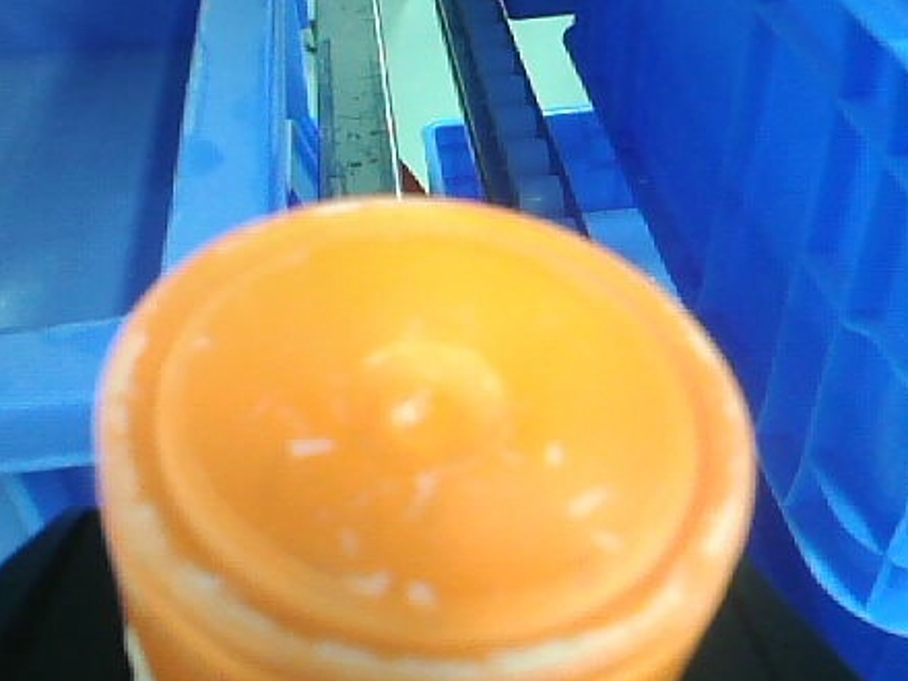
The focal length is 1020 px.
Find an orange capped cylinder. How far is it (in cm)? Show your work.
Pixel: (424, 448)
Edges: (100, 507), (752, 507)
Size in the image = 752 − 100 = 652 px
Actual size ≈ 4.8 cm
Distance = focal length × actual size / size in the image = 1020 × 4.8 / 652 = 7.5 cm
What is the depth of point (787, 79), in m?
0.292
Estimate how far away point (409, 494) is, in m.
0.071
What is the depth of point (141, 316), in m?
0.082
